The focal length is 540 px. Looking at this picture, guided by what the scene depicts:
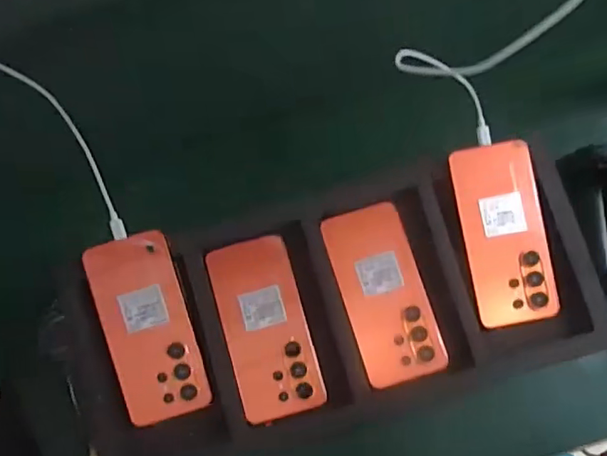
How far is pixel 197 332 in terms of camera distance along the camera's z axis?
1.621 ft

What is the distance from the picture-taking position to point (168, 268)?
0.50 metres

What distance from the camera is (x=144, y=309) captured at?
496 mm

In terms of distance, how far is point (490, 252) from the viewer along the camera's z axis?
0.51 metres

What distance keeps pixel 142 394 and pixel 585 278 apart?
16.79 inches

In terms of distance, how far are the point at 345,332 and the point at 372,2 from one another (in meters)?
0.48

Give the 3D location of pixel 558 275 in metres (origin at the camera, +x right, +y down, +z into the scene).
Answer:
(0.244, 0.047, 0.506)

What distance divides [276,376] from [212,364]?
0.06 m

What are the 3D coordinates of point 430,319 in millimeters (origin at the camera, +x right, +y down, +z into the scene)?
(120, 87, 497)

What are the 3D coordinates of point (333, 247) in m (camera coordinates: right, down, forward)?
(0.029, 0.022, 0.518)

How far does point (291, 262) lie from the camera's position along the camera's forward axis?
20.44 inches

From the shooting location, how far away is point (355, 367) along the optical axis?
0.48m

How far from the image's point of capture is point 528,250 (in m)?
0.51

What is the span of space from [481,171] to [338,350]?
8.56 inches

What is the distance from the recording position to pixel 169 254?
50.8cm

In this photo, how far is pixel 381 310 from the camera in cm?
50.5

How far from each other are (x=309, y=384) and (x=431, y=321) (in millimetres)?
129

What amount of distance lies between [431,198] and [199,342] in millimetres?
258
